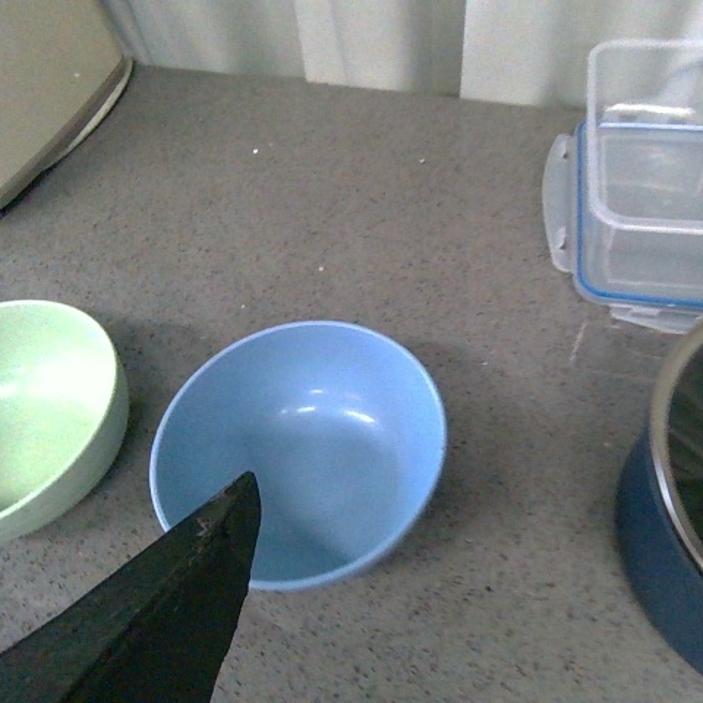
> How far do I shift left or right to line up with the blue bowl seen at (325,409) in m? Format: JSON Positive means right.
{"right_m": -0.072}
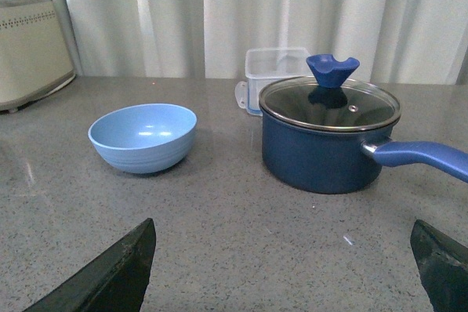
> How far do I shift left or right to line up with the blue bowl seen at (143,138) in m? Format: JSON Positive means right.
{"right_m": -0.166}
